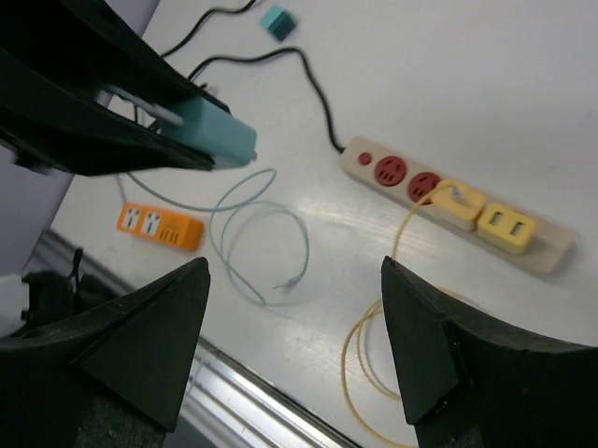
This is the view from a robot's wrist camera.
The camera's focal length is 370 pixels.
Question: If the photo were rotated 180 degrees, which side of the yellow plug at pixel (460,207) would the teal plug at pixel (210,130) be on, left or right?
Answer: right

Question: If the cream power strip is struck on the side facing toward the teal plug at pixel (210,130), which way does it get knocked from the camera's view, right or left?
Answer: right

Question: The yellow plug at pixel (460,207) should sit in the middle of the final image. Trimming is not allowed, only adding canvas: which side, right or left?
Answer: right

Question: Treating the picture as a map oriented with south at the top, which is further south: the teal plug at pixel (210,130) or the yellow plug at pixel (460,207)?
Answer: the teal plug

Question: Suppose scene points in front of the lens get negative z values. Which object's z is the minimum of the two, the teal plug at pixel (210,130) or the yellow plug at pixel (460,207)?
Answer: the yellow plug

